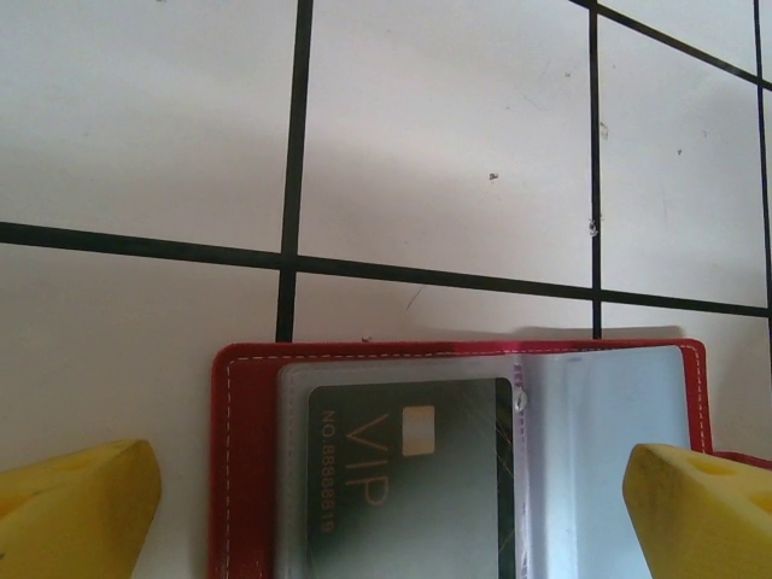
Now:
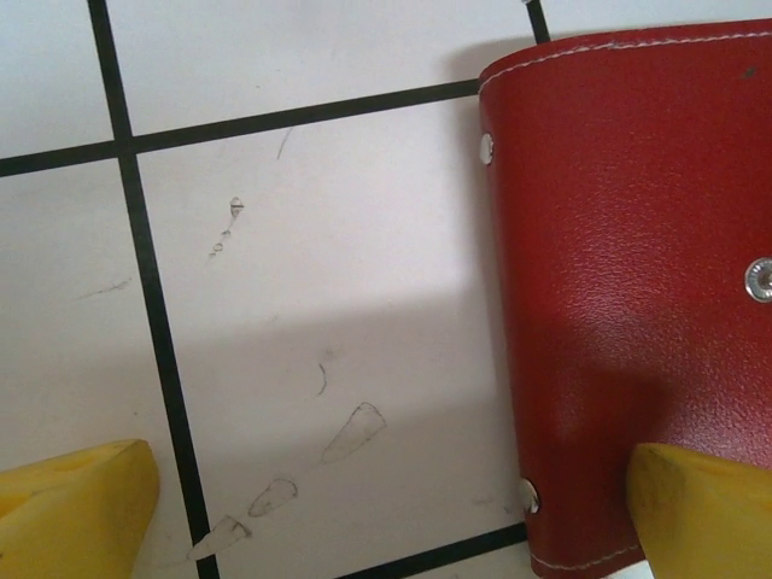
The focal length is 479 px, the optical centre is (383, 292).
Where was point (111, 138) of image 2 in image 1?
[279, 251]
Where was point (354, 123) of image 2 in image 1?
[466, 295]
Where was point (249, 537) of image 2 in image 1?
out of view
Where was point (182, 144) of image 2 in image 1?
[336, 274]
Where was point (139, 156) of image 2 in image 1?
[298, 274]
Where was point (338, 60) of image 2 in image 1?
[467, 240]
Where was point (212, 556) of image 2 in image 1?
out of view
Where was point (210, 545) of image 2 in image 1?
out of view
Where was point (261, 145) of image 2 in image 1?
[397, 293]
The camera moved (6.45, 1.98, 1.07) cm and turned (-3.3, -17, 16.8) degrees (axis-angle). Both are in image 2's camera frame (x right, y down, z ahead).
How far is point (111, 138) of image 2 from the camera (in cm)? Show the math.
Same point in image 1: (279, 251)
Lens distortion: small
Without the rotation = (279, 251) rotated by (3.3, 17, -16.8) degrees = (409, 235)
Shift in x = 409 - 111 = 298 px
Pixels from centre = 409 - 383 = 26 px
Depth = (focal length × move right - pixels from centre × move ahead) / shift = (479 × 6.45 - 26 × 1.07) / 298 = (3089.55 - 27.82) / 298 = 3061.73 / 298 = 10.3 cm
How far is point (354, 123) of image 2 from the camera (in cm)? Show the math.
Same point in image 1: (466, 295)
Lens distortion: small
Without the rotation = (466, 295) rotated by (3.3, 17, -16.8) degrees = (616, 217)
Shift in x = 616 - 354 = 262 px
Pixels from centre = 616 - 383 = 233 px
Depth = (focal length × move right - pixels from centre × move ahead) / shift = (479 × 6.45 - 233 × 1.07) / 262 = (3089.55 - 249.31) / 262 = 2840.24 / 262 = 10.8 cm
